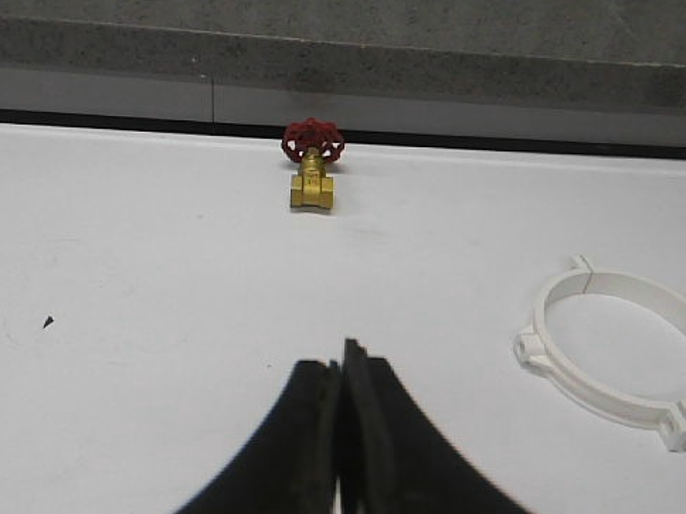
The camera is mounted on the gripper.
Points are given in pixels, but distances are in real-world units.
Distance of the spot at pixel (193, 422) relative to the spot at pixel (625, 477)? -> 9.6 inches
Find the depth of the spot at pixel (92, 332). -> 17.1 inches
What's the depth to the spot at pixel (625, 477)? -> 15.5 inches
